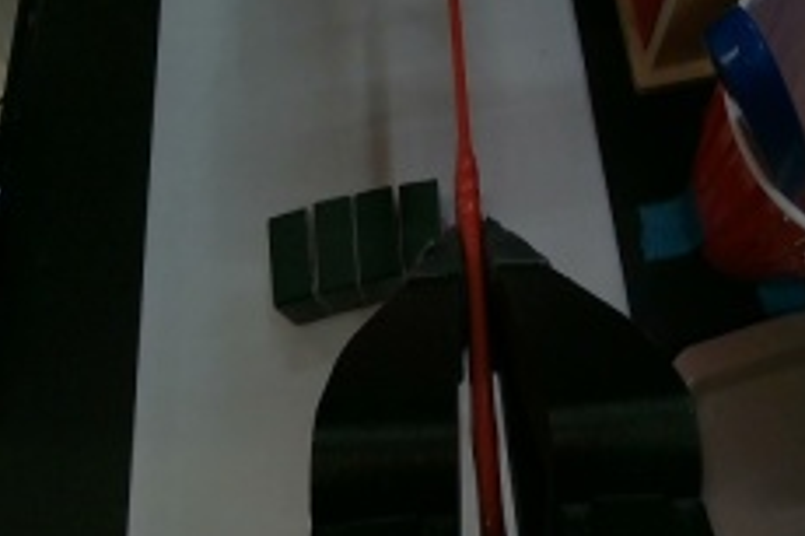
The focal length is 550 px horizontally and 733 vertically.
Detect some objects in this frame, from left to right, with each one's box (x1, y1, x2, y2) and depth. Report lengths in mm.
1. green block: [270, 210, 326, 322]; 279 mm
2. green block: [315, 196, 360, 312]; 274 mm
3. green block: [354, 186, 402, 305]; 278 mm
4. green block: [399, 179, 441, 270]; 280 mm

